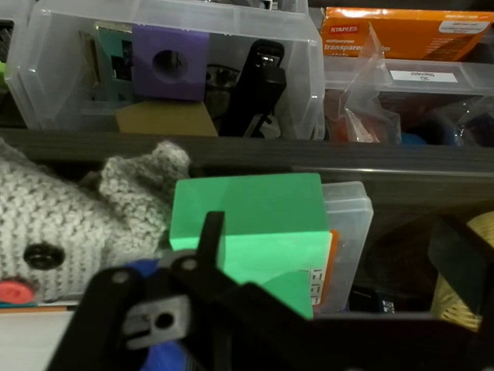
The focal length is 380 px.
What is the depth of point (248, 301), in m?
0.090
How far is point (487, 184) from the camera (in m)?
0.249
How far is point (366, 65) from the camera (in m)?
0.391
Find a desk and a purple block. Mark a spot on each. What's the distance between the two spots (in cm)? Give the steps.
Desk: at (444, 155), depth ≈ 24.8 cm
Purple block: at (170, 89), depth ≈ 41.3 cm
Difference across the image ≈ 23.5 cm
Depth difference = 41.3 - 24.8 = 16.5 cm
Distance = sqrt(difference across the image^2 + depth difference^2) = sqrt(23.5^2 + 16.5^2) = 28.7 cm
